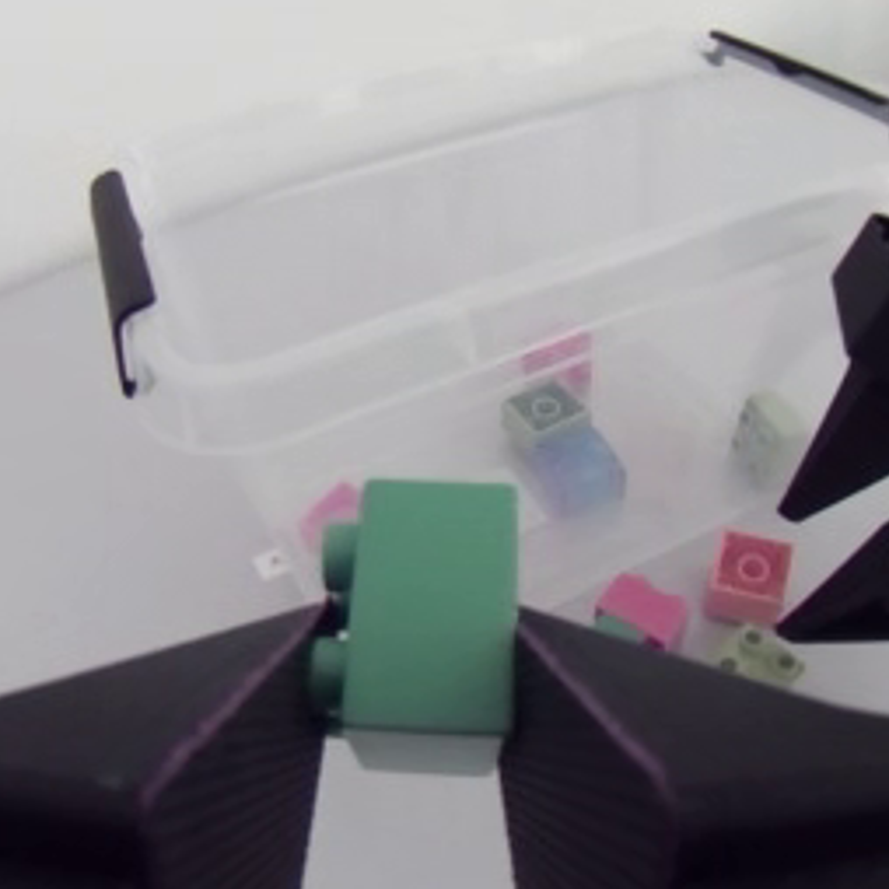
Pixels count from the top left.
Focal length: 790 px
(1) In the real world, how wide is the green brick located at (435, 575)?
Solution: 2.0 centimeters.
